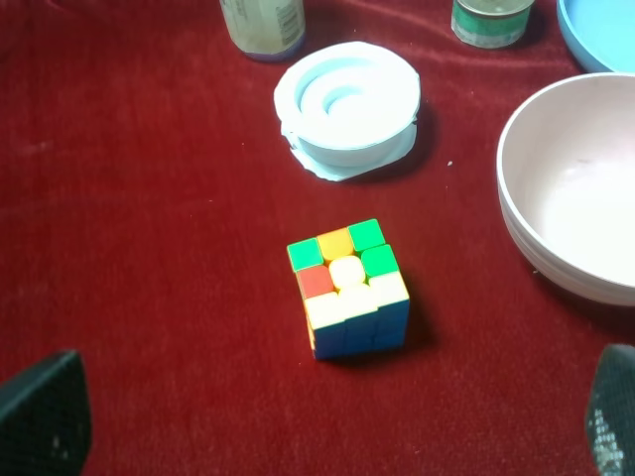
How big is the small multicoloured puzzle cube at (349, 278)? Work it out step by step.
Real span ≈ 7.4 cm
Endpoints: (337, 230), (367, 351)
Span in pixels = √((367 − 337)² + (351 − 230)²) = 125 px
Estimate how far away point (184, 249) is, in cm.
40.9
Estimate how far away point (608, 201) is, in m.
0.40
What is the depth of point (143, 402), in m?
0.36
